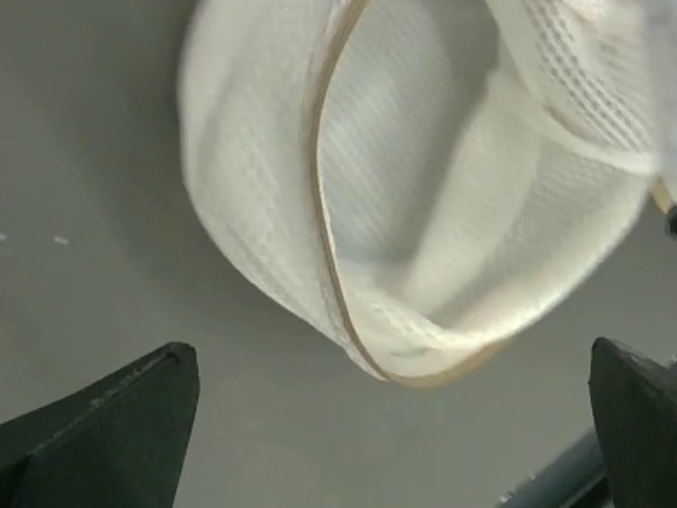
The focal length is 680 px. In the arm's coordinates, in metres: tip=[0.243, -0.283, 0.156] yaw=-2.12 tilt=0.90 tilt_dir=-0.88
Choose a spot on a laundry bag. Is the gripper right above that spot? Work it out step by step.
Laundry bag: at (420, 144)
Going straight down, the gripper lands at: (265, 306)
Error right in the image ≈ 0.069 m
Error up in the image ≈ 0.070 m
Image right, in the arm's axes = (cos(yaw), sin(yaw)) = (cos(-2.12), sin(-2.12)) = (-0.522, -0.853)
Image up, in the arm's axes = (-sin(yaw), cos(yaw)) = (0.853, -0.522)
Move = error right * image right + error up * image up = 0.069 * (-0.522, -0.853) + 0.070 * (0.853, -0.522) = (0.024, -0.095) m
Target = tip + move = (0.243, -0.283) + (0.024, -0.095) = (0.267, -0.378) m
Length of the move = sqrt(0.024^2 + (-0.095)^2) = 0.098 m
Lined up (within 0.02 m)? 0.098 >= 0.02, so no
